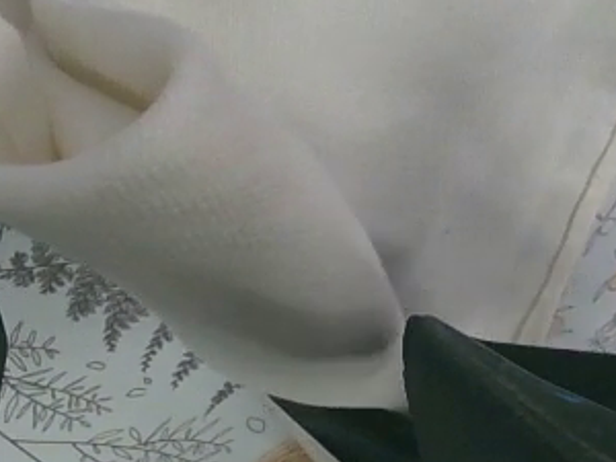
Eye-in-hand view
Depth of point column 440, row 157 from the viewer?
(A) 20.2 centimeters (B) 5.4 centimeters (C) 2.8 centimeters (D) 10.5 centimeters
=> (A) 20.2 centimeters
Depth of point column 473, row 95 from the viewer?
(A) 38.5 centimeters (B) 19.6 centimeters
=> (B) 19.6 centimeters
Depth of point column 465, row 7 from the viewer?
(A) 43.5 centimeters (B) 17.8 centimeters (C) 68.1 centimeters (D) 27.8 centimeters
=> (B) 17.8 centimeters
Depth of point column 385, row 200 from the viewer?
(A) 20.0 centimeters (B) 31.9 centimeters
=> (A) 20.0 centimeters
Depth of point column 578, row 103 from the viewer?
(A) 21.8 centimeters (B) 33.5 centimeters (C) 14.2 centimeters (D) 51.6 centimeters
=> (A) 21.8 centimeters
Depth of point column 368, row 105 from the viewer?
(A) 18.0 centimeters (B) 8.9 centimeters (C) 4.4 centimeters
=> (A) 18.0 centimeters
